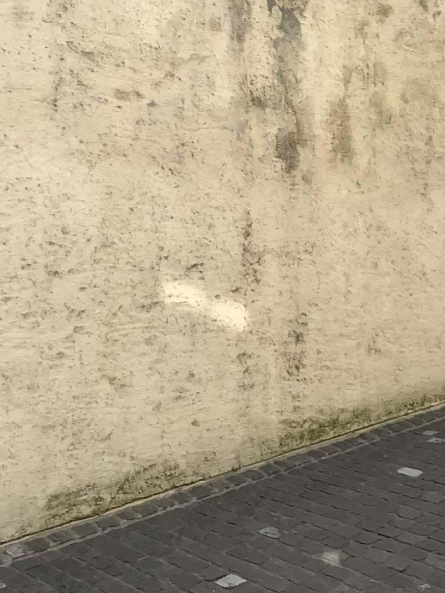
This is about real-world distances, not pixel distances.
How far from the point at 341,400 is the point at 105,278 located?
1685 millimetres

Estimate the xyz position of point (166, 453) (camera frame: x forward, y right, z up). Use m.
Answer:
(4.21, -0.26, -0.74)

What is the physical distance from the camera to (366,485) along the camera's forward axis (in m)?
4.18

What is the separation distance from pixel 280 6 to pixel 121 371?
2194 mm

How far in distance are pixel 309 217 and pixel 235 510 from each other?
1673mm

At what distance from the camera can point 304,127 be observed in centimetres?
478

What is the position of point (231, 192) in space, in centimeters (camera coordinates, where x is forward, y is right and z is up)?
(447, 5, 53)

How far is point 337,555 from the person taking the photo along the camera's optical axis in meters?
3.47

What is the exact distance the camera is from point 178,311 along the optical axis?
4269mm

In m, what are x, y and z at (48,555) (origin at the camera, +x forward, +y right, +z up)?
(3.56, -0.68, -1.01)

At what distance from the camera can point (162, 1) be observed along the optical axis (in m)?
4.21

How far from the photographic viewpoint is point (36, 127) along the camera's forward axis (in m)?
3.80

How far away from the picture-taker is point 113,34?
404cm

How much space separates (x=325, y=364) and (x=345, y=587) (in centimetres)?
181

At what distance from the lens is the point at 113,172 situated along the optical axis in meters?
4.04

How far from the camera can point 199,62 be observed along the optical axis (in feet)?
14.3
